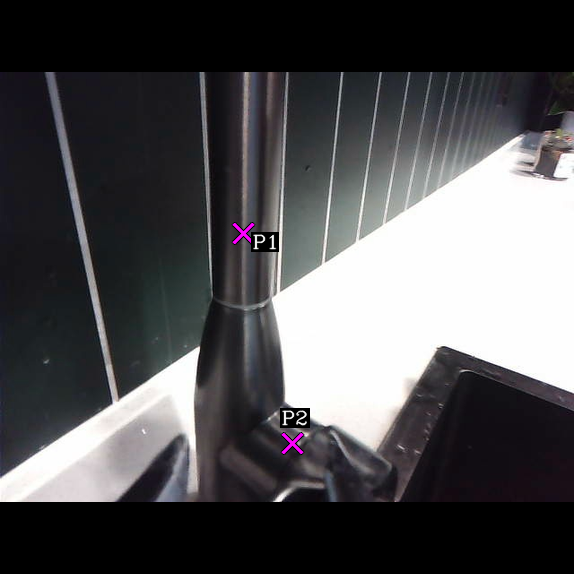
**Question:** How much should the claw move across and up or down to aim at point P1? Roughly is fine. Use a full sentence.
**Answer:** Pointing the fingers straight at point P1 calls for a shift of 1 centimetre left and 3 centimetres up.

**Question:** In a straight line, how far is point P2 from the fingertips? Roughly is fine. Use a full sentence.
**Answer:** From the fingertips, the distance to point P2 comes to 8 centimetres.

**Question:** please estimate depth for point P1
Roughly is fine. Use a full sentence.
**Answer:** The depth of point P1 is 14 centimetres.

